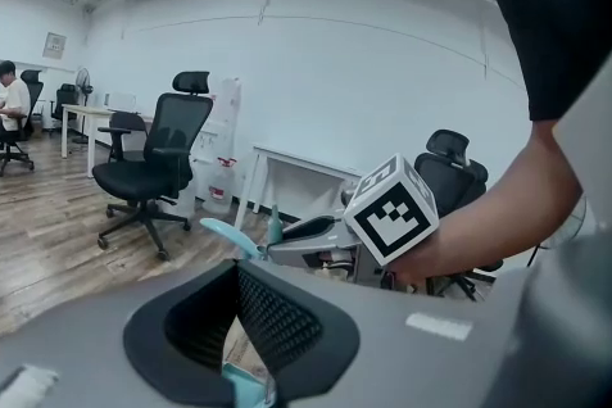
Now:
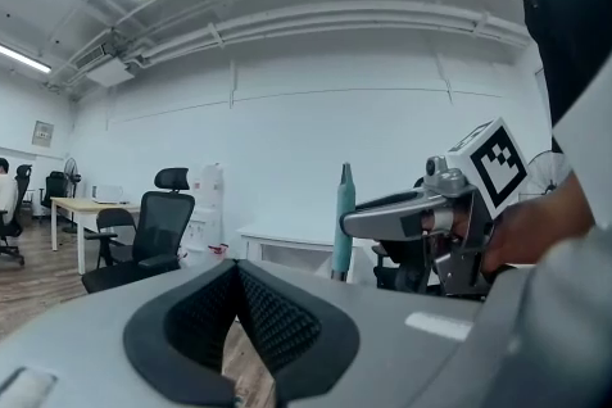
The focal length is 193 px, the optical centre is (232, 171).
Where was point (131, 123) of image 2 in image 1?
[149, 32]
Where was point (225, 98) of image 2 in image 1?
[255, 12]
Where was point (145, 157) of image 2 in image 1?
[162, 65]
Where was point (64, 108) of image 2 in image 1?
[78, 18]
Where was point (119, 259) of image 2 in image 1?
[130, 160]
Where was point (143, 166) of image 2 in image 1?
[158, 75]
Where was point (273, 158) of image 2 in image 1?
[297, 81]
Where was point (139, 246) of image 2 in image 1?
[151, 145]
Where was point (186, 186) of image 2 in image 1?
[206, 90]
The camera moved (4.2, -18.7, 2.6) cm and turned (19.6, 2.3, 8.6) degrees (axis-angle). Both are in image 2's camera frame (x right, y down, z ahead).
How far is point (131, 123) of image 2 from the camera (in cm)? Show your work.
Same point in image 1: (149, 32)
Lens distortion: too large to triangulate
Depth ≈ 288.5 cm
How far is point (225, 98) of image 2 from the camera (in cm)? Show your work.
Same point in image 1: (255, 12)
Lens distortion: too large to triangulate
Depth ≈ 226.7 cm
